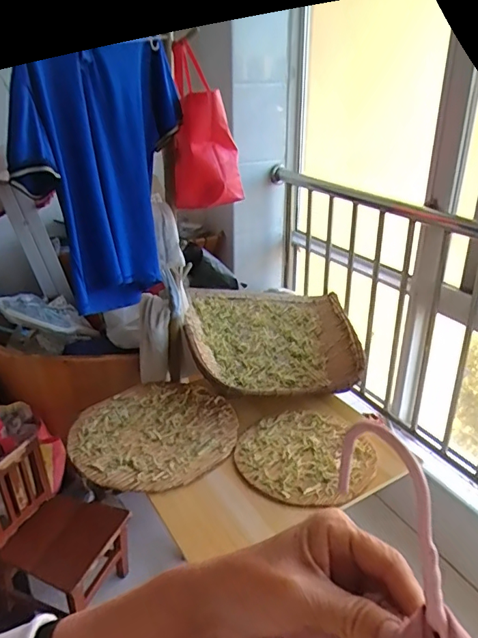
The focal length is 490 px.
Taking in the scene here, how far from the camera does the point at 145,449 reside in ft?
4.446

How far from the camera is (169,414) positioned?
4.917 ft

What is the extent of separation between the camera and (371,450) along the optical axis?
4.387 ft

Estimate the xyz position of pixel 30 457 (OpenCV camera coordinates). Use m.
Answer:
(-0.619, 0.410, 1.459)

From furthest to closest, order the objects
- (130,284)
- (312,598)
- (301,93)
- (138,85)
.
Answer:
1. (301,93)
2. (130,284)
3. (138,85)
4. (312,598)

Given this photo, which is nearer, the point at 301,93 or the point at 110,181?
the point at 110,181

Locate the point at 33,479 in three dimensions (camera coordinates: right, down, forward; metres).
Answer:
(-0.622, 0.487, 1.491)

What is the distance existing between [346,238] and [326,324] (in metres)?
0.330

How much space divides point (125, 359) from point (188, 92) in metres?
0.860

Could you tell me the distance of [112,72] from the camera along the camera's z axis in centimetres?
108.2

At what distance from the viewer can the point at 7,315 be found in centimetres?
163.5

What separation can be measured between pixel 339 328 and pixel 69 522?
3.559 feet

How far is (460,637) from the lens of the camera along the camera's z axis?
0.678ft

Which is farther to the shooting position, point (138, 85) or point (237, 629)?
point (138, 85)

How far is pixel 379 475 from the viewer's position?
1.288 m

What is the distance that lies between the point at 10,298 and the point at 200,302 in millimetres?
658

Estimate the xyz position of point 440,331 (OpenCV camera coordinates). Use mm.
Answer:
(652, 41, 1589)

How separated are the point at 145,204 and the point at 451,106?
867mm

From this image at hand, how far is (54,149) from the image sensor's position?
104.0 cm

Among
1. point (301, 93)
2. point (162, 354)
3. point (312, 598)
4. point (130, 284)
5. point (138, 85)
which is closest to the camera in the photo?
point (312, 598)

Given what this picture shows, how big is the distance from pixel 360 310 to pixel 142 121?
1.045 meters

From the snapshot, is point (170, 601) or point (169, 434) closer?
point (170, 601)

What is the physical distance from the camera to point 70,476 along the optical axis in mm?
1744
